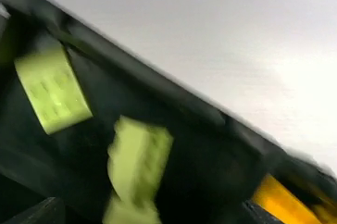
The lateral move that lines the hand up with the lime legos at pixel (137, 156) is 9 millimetres to the left.
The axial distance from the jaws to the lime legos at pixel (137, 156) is 62 millimetres.
